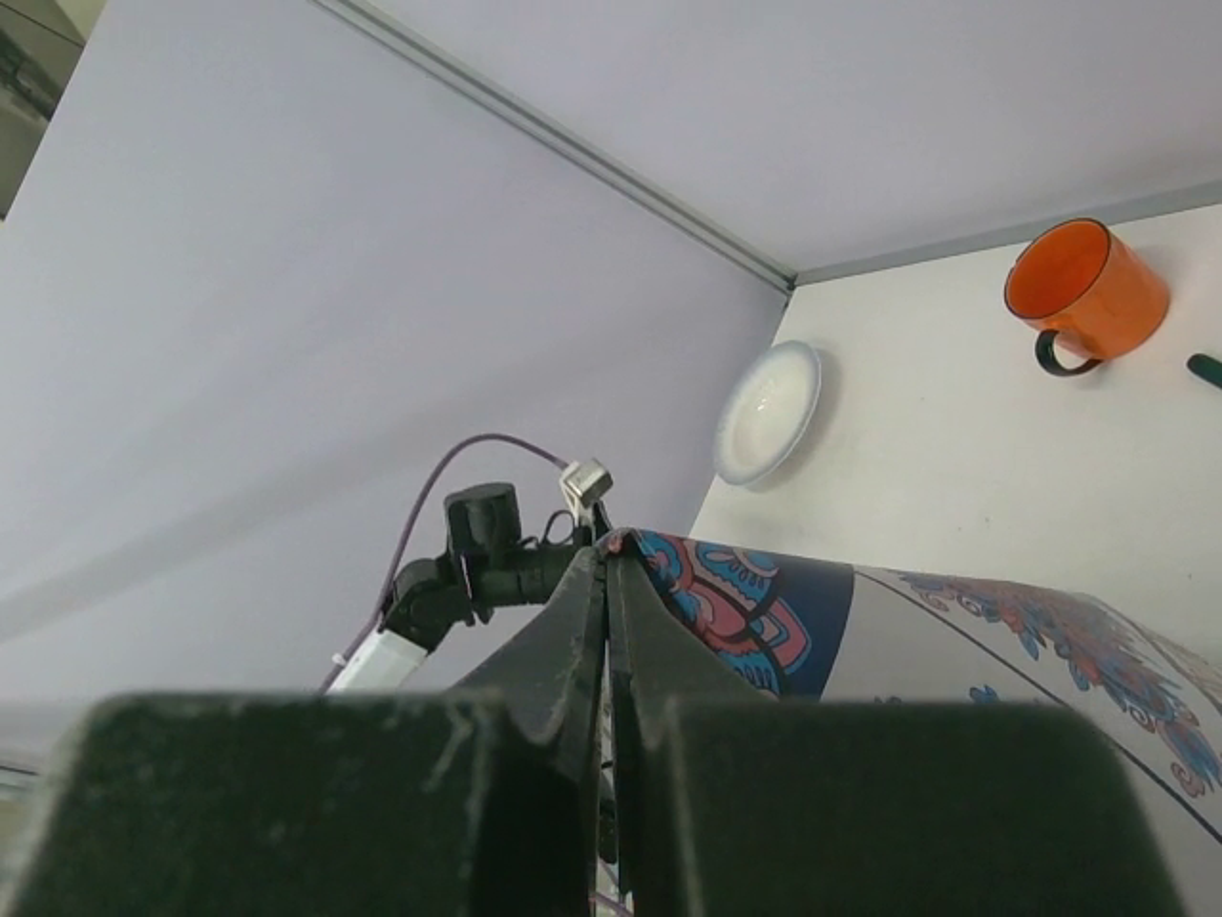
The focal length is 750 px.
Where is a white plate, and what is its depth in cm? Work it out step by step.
Position in the image: (766, 415)
Edges: (731, 485), (802, 343)
Size in the image = √((802 - 731)² + (485 - 343)²) = 159 px
True size ≈ 20.7 cm
Depth = focal length × true size / size in the image = 750 × 20.7 / 159 = 97.6 cm
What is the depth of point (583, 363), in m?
1.088
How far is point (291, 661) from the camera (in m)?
0.984
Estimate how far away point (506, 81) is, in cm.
95.1
